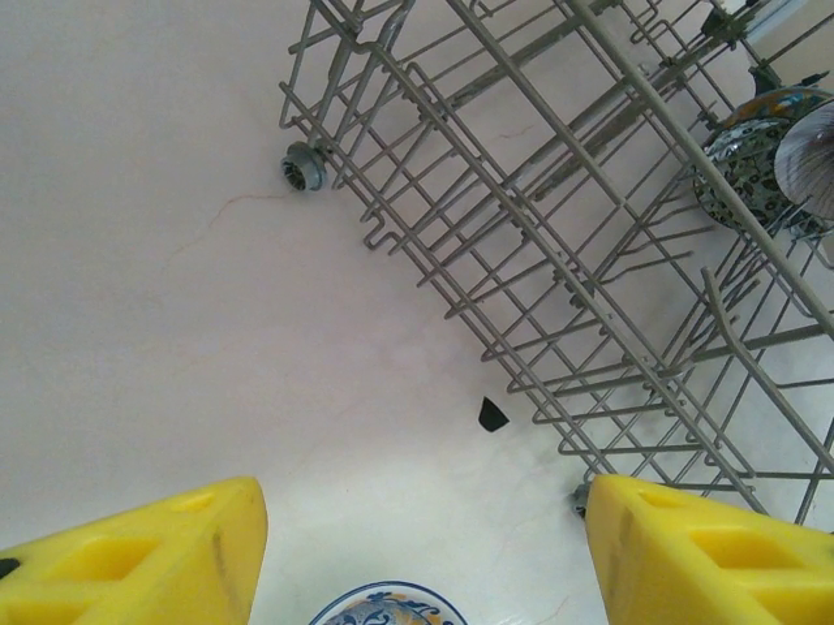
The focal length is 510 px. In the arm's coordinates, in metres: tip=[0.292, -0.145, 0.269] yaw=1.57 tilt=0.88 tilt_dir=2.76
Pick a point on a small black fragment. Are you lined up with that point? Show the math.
Small black fragment: pixel (493, 419)
Spot straight below the gripper: (260, 498)
Gap right in the image ≈ 0.166 m
Gap up in the image ≈ 0.054 m
Image right, in the arm's axes = (cos(yaw), sin(yaw)) = (cos(1.57), sin(1.57)) = (0.001, 1.000)
Image up, in the arm's axes = (-sin(yaw), cos(yaw)) = (-1.000, 0.001)
Move = gap right × image right + gap up × image up = 0.166 × (0.001, 1.000) + 0.054 × (-1.000, 0.001) = (-0.054, 0.166) m
New position = tip + move = (0.292, -0.145) + (-0.054, 0.166) = (0.238, 0.021) m
Length of the move = √((-0.054)² + 0.166²) = 0.175 m
Lined up (within 0.02 m)? 0.175 ≥ 0.02, so no
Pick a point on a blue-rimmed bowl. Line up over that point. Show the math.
Blue-rimmed bowl: pixel (383, 602)
Spot straight below the gripper: (260, 498)
Gap right in the image ≈ 0.069 m
Gap up in the image ≈ -0.057 m
Image right, in the arm's axes = (cos(yaw), sin(yaw)) = (cos(1.57), sin(1.57)) = (0.001, 1.000)
Image up, in the arm's axes = (-sin(yaw), cos(yaw)) = (-1.000, 0.001)
Move = gap right × image right + gap up × image up = 0.069 × (0.001, 1.000) + (-0.057) × (-1.000, 0.001) = (0.057, 0.069) m
New position = tip + move = (0.292, -0.145) + (0.057, 0.069) = (0.349, -0.076) m
Length of the move = √(0.057² + 0.069²) = 0.089 m
Already lined up (within 0.02 m)? 0.089 ≥ 0.02, so no
